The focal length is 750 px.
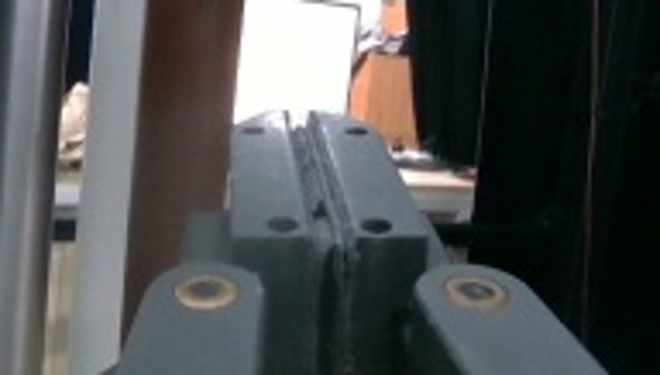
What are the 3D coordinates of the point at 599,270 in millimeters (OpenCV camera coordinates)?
(487, 147, 1465)

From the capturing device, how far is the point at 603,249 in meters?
1.451

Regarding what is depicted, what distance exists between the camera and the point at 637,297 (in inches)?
59.73

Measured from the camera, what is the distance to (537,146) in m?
1.434

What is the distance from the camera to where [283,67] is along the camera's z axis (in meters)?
1.830

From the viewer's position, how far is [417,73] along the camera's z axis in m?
2.229

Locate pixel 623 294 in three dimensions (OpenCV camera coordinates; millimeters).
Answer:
(552, 199, 1532)

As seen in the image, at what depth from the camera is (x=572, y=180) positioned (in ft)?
4.753

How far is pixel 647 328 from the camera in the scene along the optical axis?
150.0 cm

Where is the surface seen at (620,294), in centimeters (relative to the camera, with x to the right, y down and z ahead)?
(54.7, 20.0, 153.8)

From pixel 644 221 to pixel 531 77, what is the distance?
355 millimetres

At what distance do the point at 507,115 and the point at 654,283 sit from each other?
0.423m

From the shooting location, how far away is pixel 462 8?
2020 mm

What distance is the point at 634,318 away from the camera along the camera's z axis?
4.987ft
